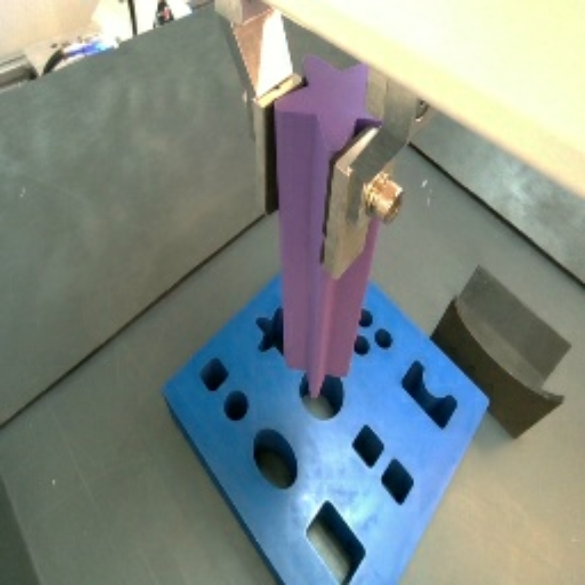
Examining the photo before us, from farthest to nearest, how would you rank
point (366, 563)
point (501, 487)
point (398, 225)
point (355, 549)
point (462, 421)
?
point (398, 225) → point (501, 487) → point (462, 421) → point (355, 549) → point (366, 563)

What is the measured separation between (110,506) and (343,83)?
13.67 inches

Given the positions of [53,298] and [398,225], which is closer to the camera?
[53,298]

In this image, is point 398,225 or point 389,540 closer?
point 389,540

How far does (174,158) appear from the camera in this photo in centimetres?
43.7

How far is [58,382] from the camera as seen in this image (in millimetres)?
388

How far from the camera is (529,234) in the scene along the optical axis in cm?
54.1

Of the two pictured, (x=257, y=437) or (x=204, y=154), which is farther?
(x=204, y=154)

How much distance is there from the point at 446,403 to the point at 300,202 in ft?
0.94

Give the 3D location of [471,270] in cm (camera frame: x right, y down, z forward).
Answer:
(26.4, -2.6, 50.4)

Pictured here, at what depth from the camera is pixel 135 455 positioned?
36.1 cm

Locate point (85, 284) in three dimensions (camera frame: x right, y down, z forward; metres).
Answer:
(-0.220, -0.009, 0.391)

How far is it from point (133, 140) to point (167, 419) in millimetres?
239

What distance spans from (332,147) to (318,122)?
0.037 feet

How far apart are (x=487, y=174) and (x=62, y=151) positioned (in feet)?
2.03

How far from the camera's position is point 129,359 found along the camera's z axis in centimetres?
40.7

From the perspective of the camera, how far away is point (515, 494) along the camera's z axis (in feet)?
1.21

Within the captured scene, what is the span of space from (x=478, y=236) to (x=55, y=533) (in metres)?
0.59

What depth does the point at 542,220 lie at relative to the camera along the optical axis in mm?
557

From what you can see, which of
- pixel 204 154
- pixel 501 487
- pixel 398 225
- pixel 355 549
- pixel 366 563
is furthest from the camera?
pixel 398 225

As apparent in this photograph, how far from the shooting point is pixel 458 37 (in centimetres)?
6.9

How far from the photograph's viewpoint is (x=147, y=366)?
0.41 m

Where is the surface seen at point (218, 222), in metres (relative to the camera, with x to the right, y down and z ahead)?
(-0.089, -0.072, 0.475)
